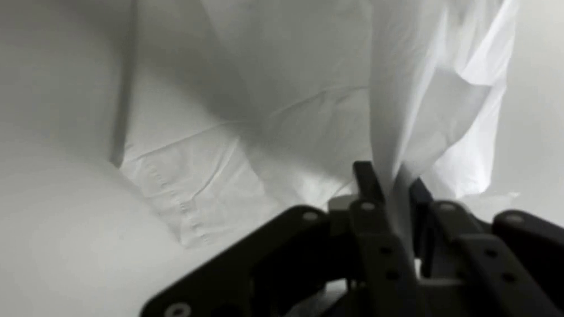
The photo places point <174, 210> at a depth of 30.0 cm.
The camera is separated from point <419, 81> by 13.3 cm.
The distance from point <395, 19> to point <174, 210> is 21.7 cm.
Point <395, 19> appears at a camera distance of 13.7 cm.
